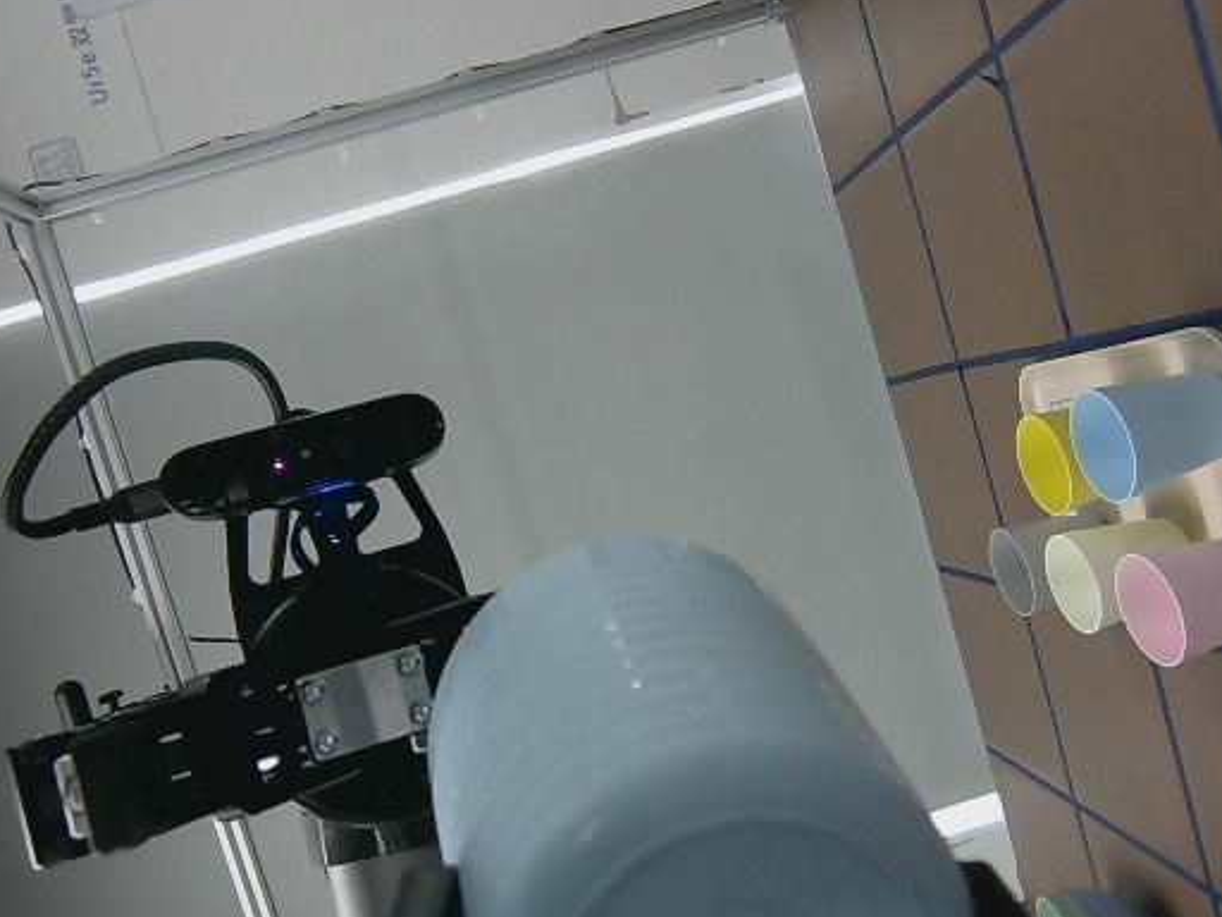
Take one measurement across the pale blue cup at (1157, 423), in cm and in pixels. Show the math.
Actual size ≈ 6.5 cm
Edge pixels: (1149, 380), (1169, 481)
Apparent size = √((1169 − 1149)² + (481 − 380)²) = 103 px
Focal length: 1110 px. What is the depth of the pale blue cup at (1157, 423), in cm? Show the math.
Depth = focal length × actual size / apparent size = 1110 × 6.5 / 103 = 70.0 cm
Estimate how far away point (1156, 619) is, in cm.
71.4
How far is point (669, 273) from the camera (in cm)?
236.0
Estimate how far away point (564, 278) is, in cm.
235.5
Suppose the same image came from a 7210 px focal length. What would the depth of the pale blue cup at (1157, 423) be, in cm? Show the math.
Depth = focal length × actual size / apparent size = 7210 × 6.5 / 103 = 455.0 cm
